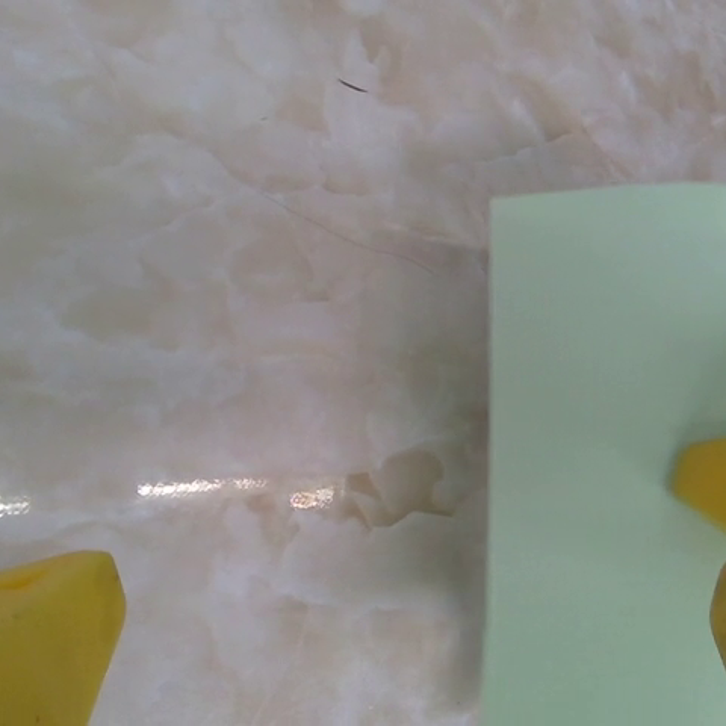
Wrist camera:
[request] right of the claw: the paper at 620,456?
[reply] yes
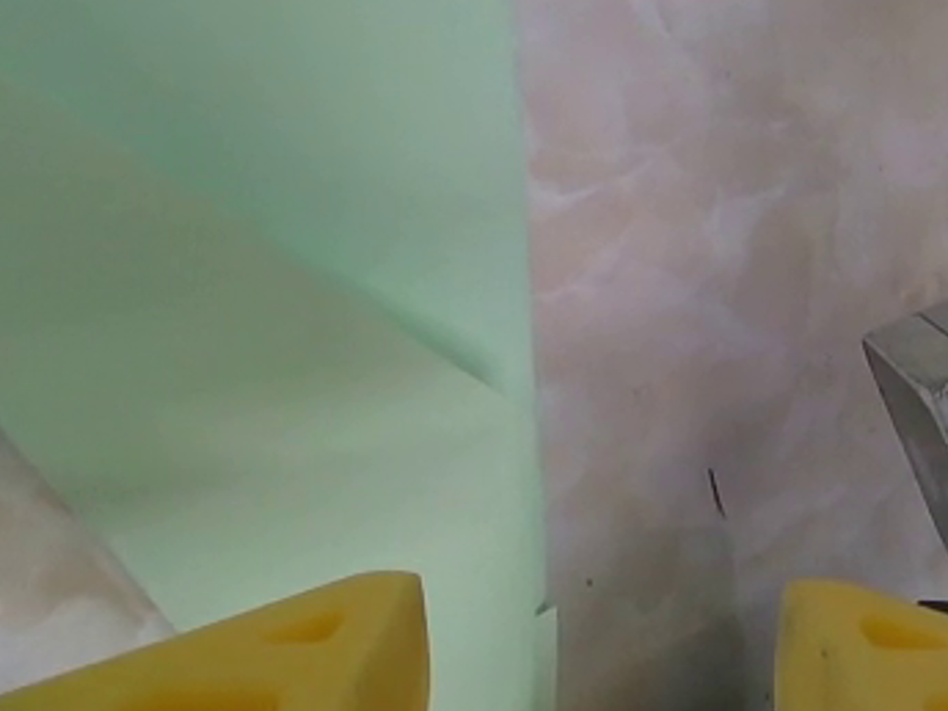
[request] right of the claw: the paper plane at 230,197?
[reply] no
